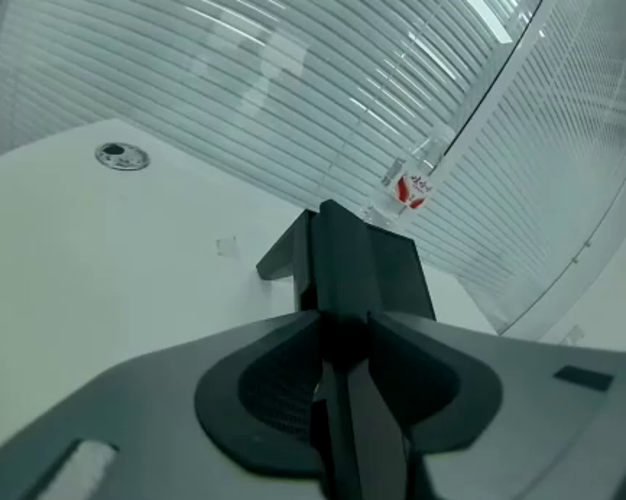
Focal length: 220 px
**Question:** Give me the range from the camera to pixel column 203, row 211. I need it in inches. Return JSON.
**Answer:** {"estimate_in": 10.1}

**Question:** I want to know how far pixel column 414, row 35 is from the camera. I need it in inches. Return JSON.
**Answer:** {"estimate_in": 8.5}

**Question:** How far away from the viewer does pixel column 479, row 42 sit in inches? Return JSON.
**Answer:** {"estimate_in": 8.2}

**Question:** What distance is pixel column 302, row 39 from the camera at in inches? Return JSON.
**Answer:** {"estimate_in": 8.9}

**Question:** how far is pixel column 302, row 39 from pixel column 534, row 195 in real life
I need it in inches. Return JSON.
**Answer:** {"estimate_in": 26.7}

